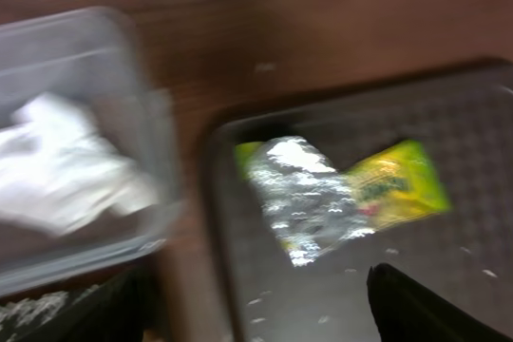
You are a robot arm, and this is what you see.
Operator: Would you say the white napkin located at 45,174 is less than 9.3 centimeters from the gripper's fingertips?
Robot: no
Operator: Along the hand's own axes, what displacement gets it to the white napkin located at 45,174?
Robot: 16.6 centimeters to the left; 3.4 centimeters down; 14.0 centimeters forward
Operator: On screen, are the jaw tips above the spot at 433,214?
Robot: no
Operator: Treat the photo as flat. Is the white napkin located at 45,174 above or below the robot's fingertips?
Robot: above
